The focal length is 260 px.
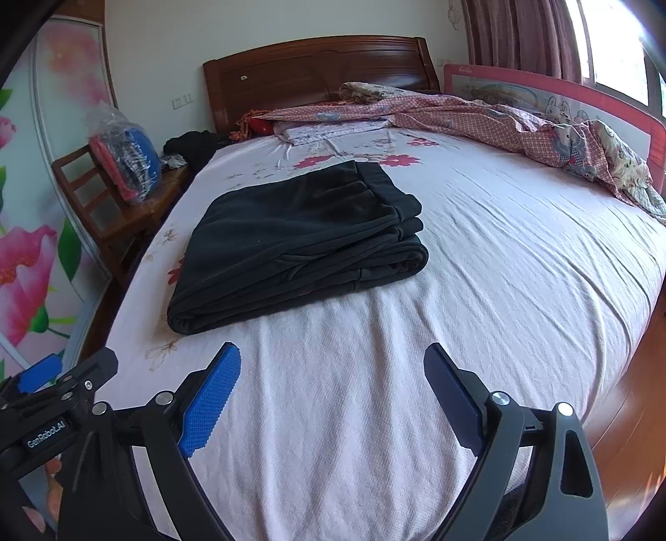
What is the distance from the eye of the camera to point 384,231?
0.259 metres

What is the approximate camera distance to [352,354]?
0.714 ft

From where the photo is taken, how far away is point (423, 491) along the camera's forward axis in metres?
0.126

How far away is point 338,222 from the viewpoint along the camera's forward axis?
288 mm

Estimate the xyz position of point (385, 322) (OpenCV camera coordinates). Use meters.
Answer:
(0.048, 0.040, 0.236)

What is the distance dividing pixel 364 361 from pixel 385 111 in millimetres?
1151

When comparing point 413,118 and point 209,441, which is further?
point 413,118

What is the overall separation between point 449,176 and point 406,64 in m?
1.842

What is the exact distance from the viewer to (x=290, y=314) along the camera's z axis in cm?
25.9

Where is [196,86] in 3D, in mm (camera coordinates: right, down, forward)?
(-990, -1390, 1278)

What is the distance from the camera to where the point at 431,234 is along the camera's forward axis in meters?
0.327

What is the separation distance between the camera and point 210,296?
235 millimetres

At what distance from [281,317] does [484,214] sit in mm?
340

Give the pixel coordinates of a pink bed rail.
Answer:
(562, 100)

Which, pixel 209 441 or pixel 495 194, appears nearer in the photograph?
pixel 209 441

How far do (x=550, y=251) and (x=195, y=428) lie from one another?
1.372 feet

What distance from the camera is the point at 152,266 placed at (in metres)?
0.378

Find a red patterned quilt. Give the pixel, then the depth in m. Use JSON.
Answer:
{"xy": [478, 120], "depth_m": 0.692}

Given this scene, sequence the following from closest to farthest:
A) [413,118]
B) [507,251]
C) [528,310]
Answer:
[528,310]
[507,251]
[413,118]
